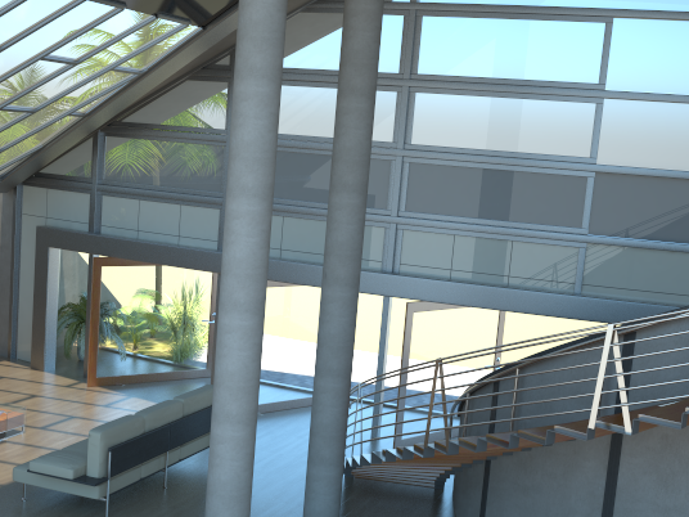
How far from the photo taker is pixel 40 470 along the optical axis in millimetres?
11242

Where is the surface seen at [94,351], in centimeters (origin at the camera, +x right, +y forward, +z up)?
(-376, 1694, -140)

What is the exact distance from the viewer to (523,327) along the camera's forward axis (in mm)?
26632

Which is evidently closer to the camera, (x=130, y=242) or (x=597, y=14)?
(x=597, y=14)

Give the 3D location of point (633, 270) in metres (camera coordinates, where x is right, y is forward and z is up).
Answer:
(3.58, 14.38, -0.16)

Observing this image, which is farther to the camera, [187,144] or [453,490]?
[187,144]

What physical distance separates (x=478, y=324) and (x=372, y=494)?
12.5 ft

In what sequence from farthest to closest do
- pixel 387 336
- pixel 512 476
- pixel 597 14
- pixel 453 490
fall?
pixel 387 336
pixel 597 14
pixel 453 490
pixel 512 476

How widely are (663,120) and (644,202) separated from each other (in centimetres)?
101

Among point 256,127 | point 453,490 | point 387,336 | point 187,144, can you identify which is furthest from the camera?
point 187,144

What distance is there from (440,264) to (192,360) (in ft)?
16.5

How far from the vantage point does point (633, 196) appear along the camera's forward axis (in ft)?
47.0

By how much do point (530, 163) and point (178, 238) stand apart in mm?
5261

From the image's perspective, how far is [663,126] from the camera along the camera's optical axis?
14.2 metres

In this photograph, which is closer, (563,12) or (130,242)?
(563,12)

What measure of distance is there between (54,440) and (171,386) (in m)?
3.65

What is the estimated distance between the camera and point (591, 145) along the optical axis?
1437 centimetres

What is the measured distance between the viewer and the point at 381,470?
39.9 ft

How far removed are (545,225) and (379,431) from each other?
358 cm

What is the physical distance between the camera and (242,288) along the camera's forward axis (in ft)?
29.8

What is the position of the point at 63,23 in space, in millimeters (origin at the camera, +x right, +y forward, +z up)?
(-3061, 12432, 2551)

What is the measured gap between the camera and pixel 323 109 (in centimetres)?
1551

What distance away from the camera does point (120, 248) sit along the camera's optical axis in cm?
1677
